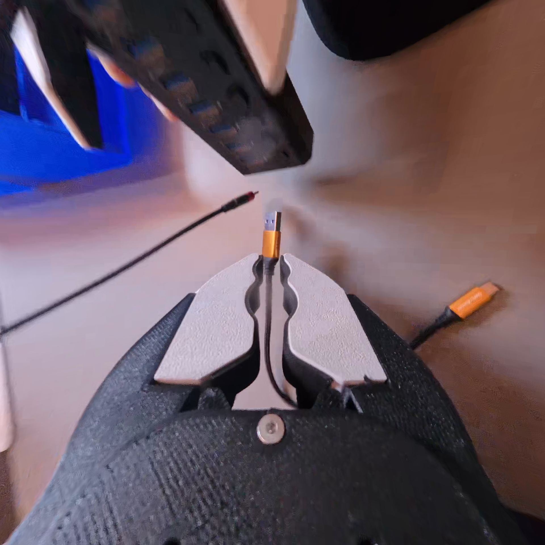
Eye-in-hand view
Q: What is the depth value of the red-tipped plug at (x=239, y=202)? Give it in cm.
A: 18.6 centimeters or so.
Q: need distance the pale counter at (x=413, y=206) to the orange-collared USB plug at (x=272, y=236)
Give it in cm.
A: About 10.2 centimeters, straight-line.
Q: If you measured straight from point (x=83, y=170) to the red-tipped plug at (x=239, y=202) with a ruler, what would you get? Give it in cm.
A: Around 16.0 centimeters.
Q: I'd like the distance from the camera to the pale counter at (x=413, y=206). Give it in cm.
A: Close to 15.7 centimeters.
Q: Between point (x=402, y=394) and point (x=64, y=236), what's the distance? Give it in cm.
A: About 32.3 centimeters.
